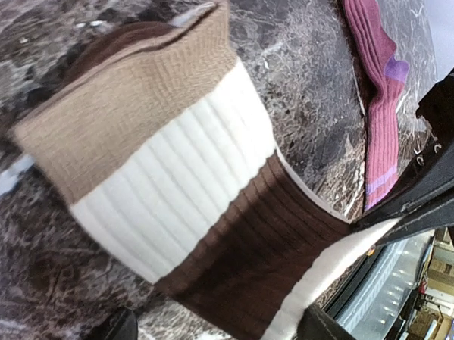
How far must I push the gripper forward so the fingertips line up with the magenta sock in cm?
14.6 centimeters
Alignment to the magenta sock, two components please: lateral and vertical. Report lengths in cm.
15.7 centimeters right / 10.0 centimeters up
